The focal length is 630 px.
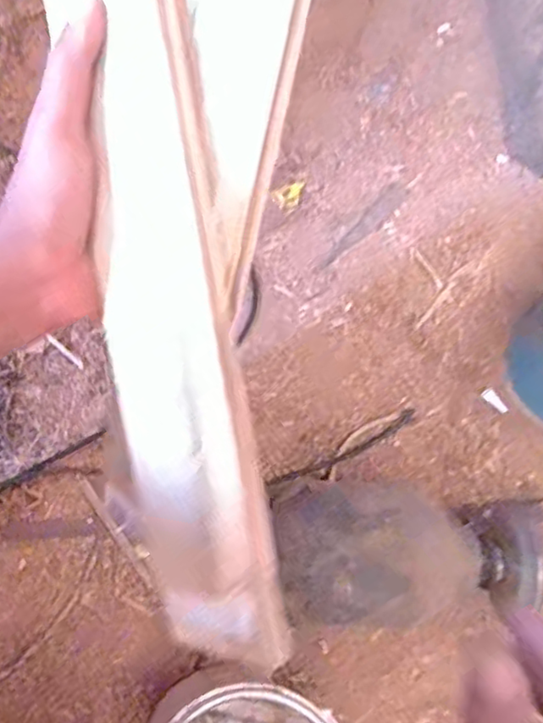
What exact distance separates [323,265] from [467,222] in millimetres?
218

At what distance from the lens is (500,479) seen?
801 millimetres

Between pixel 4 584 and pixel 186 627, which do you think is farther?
pixel 4 584

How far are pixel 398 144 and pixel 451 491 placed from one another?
1.702ft

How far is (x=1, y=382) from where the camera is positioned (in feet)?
2.496

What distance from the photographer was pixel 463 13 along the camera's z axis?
1.124 m

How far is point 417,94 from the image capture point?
3.391ft

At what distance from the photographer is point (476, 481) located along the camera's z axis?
79.9 cm

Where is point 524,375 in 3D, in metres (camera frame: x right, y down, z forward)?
(0.313, 0.020, 0.834)

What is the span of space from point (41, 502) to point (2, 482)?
0.172ft

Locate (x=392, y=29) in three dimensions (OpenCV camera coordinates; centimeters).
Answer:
(19.1, -53.6, 108.5)

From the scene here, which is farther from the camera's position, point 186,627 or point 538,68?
point 538,68

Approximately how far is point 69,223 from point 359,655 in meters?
0.608

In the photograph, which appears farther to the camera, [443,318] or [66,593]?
[443,318]

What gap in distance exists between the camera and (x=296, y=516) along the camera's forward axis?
58.1cm

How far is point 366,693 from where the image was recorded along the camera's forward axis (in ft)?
2.284

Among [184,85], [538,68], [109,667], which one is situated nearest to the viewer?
[184,85]

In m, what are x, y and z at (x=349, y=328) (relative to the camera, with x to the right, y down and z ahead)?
(0.100, -0.042, 0.858)

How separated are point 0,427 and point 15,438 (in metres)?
0.024

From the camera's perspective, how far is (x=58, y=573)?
685 millimetres

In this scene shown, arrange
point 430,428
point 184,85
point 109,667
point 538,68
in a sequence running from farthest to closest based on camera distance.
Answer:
point 538,68 → point 430,428 → point 109,667 → point 184,85

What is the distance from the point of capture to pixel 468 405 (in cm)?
83.0

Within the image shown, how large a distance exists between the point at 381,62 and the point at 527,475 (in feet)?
2.204
